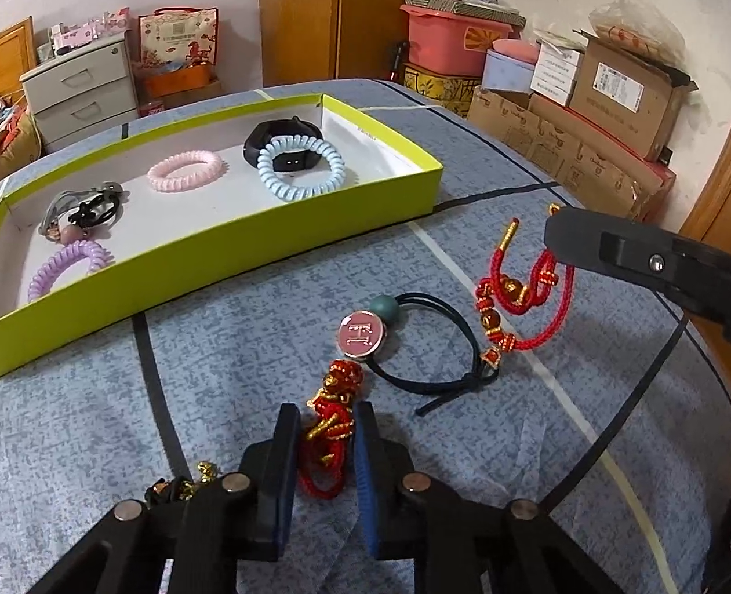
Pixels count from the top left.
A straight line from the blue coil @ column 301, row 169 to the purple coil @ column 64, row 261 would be 16.4 centimetres long.
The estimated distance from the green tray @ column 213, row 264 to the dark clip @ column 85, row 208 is 12.0 centimetres.
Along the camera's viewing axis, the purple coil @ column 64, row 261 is 15.0 centimetres out.
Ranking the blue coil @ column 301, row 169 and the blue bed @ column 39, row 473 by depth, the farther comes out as the blue coil.
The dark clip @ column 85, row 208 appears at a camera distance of 17.1 centimetres.
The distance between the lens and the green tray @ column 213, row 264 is 14.8 centimetres.
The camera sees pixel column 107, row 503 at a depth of 8.6 centimetres.
